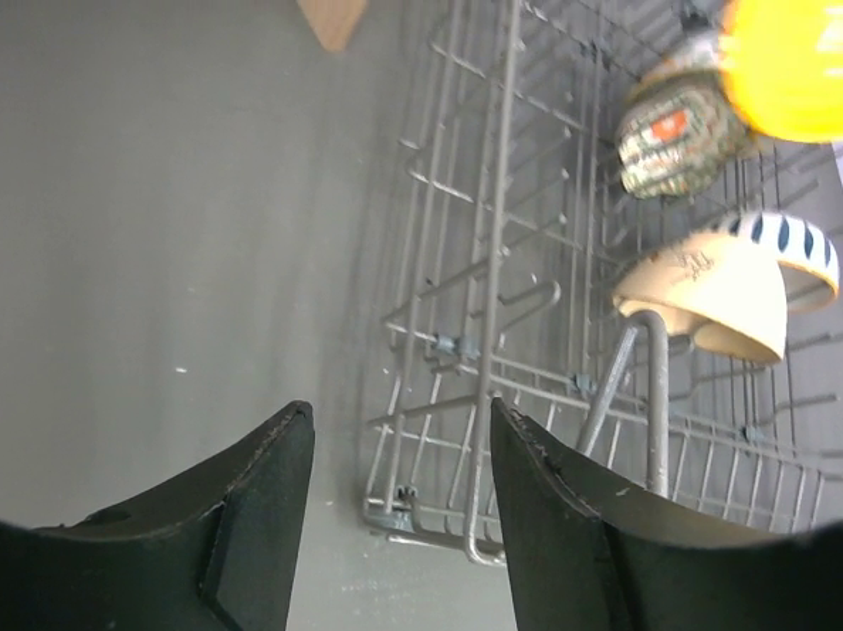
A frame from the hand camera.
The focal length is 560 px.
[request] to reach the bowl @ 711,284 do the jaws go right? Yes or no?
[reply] Yes.
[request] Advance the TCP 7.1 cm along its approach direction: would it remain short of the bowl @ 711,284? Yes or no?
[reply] Yes.
